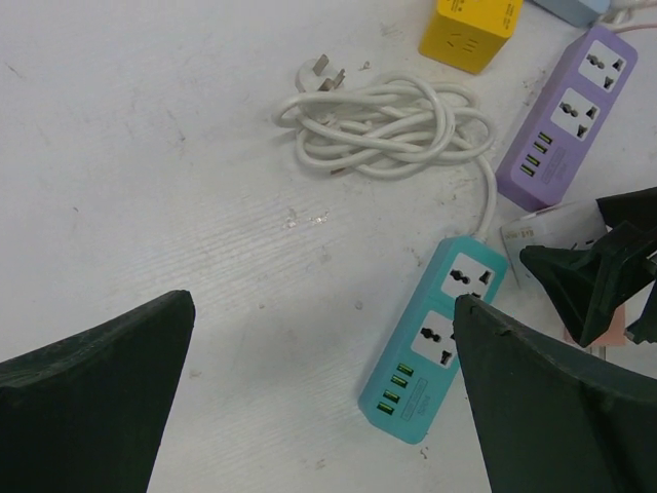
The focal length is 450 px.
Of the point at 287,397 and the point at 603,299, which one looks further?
the point at 287,397

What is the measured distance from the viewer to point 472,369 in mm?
127

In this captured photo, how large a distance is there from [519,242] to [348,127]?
0.164m

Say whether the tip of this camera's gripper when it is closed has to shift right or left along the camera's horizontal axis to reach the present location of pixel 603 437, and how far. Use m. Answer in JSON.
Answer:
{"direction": "right", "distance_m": 0.042}

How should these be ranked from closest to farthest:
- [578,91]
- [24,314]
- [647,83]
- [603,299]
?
[603,299] < [24,314] < [578,91] < [647,83]

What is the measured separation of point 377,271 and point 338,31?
203 mm

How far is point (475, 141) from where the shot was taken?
378 millimetres

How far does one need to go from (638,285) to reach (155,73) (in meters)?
0.363

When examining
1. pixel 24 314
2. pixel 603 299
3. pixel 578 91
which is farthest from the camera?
pixel 578 91

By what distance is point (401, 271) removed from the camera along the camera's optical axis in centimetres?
36.2

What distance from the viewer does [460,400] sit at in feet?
1.179

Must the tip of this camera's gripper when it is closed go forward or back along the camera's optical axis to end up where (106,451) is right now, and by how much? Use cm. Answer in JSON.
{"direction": "back", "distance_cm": 5.3}

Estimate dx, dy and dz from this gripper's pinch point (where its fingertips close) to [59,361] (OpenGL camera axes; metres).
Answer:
(-0.051, -0.004, 0.062)

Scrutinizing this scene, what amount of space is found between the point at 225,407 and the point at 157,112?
235 mm

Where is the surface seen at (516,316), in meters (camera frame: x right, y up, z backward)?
(0.159, -0.059, -0.370)

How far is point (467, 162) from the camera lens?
37.6 cm

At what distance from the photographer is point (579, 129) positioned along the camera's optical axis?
359mm

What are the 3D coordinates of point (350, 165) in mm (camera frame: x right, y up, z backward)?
(17, 62, -345)

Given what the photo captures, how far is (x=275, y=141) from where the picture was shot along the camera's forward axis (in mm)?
360

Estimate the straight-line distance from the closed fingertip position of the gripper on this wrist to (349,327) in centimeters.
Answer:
21.1

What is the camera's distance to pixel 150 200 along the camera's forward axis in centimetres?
34.6

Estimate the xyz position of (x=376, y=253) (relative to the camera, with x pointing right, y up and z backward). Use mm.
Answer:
(39, -5, -361)

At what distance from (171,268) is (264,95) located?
6.16 inches

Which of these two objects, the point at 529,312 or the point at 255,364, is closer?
the point at 255,364

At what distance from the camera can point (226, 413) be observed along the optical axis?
13.36 inches

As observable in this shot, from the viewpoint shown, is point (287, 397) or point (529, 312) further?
point (529, 312)

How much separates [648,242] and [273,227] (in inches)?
9.66
